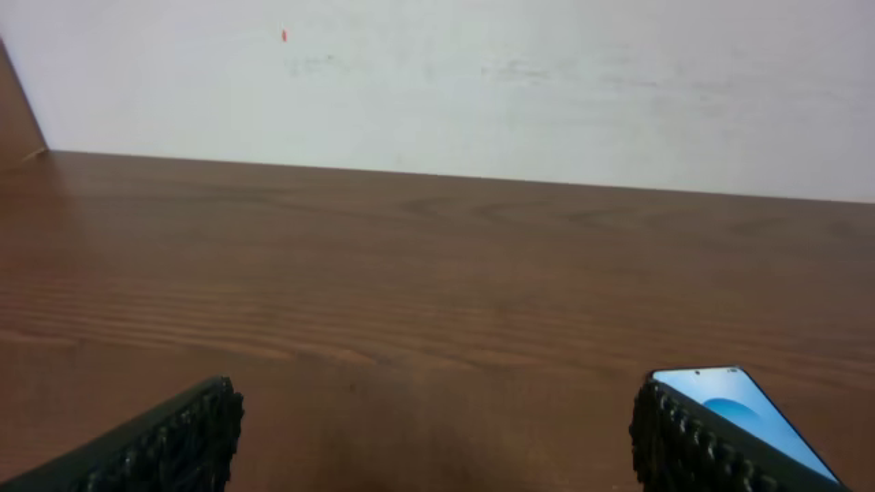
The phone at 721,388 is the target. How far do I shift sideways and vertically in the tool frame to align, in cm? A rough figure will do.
19 centimeters right, 15 centimeters down.
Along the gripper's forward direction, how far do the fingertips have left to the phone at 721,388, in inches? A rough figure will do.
Roughly 6 inches.
